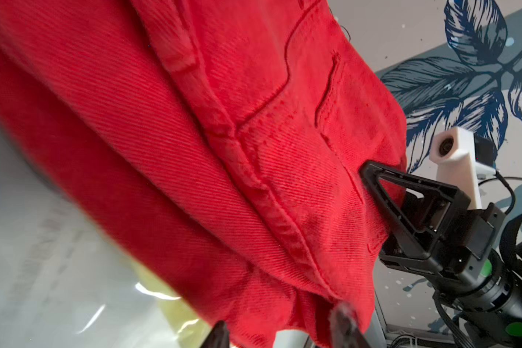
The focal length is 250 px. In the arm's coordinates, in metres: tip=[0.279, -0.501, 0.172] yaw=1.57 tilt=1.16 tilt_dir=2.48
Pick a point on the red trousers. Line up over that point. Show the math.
Red trousers: pixel (189, 95)
Going straight down, the gripper lands at: (111, 305)
Offset right in the picture ≈ -0.042 m (measured in the arm's xy plane; from this camera angle, the point appears right of the landing spot)
Offset up in the picture ≈ 0.082 m
Picture right, in the arm's axes = (cos(yaw), sin(yaw)) = (cos(1.57), sin(1.57)) = (0.001, 1.000)
Picture up, in the arm's axes = (-sin(yaw), cos(yaw)) = (-1.000, 0.001)
Move = offset right * picture right + offset up * picture up = -0.042 * (0.001, 1.000) + 0.082 * (-1.000, 0.001) = (-0.082, -0.042) m
New position = tip + move = (0.279, -0.501) + (-0.082, -0.042) = (0.197, -0.543) m
Distance to move = sqrt((-0.082)^2 + (-0.042)^2) = 0.092 m
Lined up before moving (within 0.02 m)? 0.092 >= 0.02, so no
